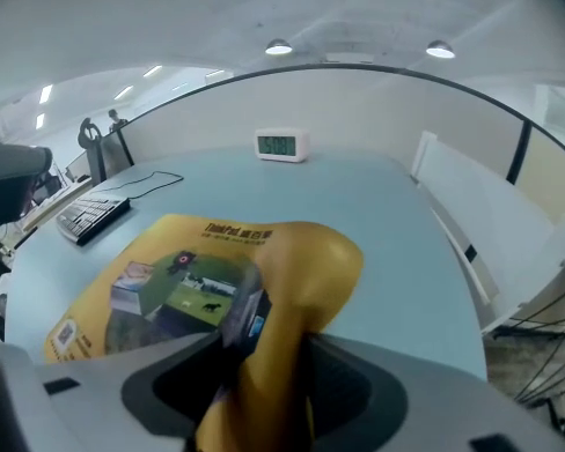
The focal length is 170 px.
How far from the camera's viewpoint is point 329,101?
0.471 meters

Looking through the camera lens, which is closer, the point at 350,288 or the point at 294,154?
the point at 350,288

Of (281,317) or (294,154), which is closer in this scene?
(281,317)

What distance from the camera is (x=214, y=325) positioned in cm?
10.7

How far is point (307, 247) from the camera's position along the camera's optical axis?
0.462ft

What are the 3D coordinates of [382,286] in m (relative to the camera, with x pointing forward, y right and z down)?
(0.136, 0.088, 0.050)

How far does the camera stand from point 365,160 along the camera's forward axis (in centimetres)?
43.1

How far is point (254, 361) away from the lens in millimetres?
87

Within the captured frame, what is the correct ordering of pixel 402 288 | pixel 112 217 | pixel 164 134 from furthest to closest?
1. pixel 164 134
2. pixel 112 217
3. pixel 402 288

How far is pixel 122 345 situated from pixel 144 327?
25mm

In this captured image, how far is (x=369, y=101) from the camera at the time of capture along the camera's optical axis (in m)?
0.434

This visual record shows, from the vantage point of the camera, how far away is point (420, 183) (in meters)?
0.340

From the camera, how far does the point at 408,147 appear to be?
1.506ft

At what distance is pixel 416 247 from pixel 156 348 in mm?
239

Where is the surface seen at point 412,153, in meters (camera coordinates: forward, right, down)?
(0.461, 0.399, -0.229)

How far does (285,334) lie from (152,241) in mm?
203

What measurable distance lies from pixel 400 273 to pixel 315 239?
3.51 inches

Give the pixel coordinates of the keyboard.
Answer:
[93,219]
